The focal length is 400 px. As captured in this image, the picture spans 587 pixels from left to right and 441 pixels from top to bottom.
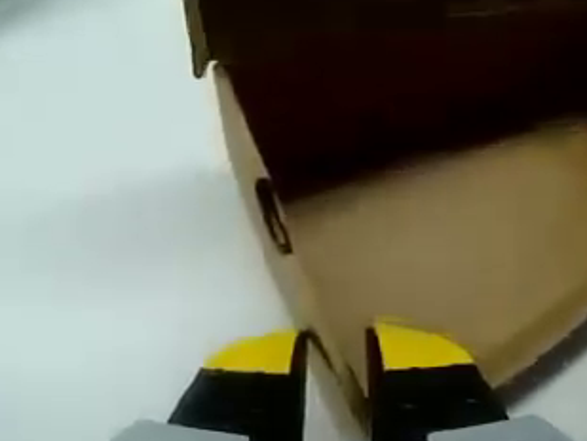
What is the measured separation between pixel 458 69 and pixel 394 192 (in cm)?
8.2

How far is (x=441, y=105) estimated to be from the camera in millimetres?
222

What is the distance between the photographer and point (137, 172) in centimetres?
24.0

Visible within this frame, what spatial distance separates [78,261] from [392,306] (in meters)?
0.18

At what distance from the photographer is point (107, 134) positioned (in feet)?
0.83

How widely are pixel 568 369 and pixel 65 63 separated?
43.0 cm

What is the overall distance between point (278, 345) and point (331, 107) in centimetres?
13.0

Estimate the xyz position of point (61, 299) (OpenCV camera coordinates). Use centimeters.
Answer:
(-13.3, 5.0, 20.1)

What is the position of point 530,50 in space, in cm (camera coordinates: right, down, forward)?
(15.6, -10.7, 21.2)

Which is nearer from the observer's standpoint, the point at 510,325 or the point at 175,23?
the point at 510,325

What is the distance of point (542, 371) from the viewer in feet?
0.59

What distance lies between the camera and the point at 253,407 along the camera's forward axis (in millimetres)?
79

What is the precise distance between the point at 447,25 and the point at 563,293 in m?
0.17

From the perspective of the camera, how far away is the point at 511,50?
0.21 meters

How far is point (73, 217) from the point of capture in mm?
224

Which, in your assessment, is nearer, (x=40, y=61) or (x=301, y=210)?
(x=301, y=210)

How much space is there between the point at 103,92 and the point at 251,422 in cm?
27.6

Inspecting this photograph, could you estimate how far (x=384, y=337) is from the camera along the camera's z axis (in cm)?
10.7

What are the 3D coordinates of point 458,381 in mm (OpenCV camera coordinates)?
(36, 38, 82)

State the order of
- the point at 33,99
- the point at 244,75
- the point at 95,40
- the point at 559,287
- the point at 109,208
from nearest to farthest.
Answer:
the point at 244,75 → the point at 559,287 → the point at 109,208 → the point at 33,99 → the point at 95,40

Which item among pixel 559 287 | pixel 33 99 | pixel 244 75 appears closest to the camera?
pixel 244 75

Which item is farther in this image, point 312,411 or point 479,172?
point 479,172

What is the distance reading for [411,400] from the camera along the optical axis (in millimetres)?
77
